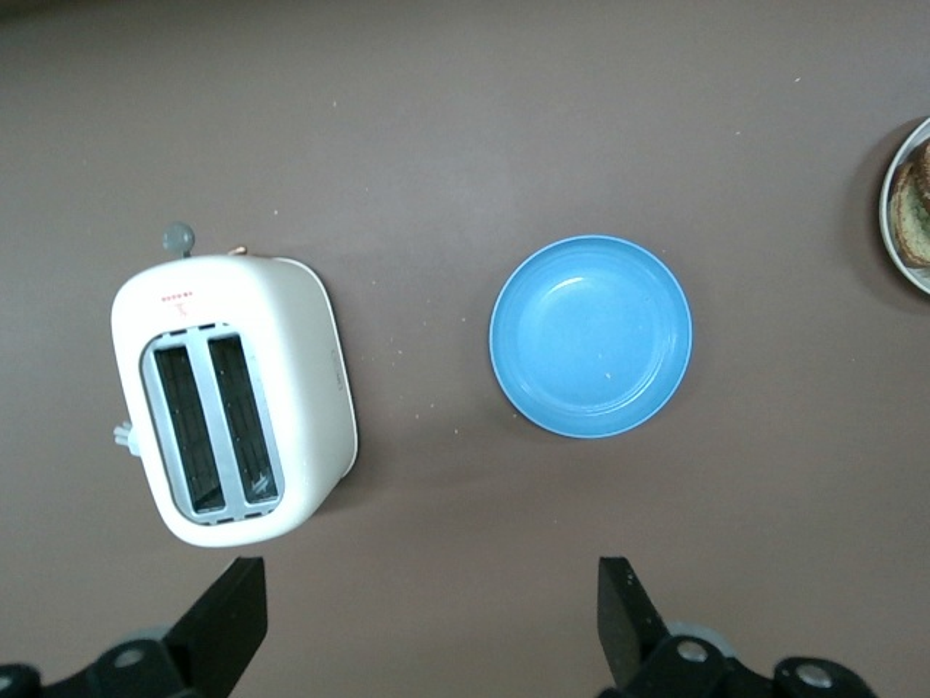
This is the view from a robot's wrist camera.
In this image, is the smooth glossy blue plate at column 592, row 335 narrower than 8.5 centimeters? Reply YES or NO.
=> NO
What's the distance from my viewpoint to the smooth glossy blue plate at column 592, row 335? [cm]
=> about 56.5 centimeters
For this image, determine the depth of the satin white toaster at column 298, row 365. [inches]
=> about 17.0 inches
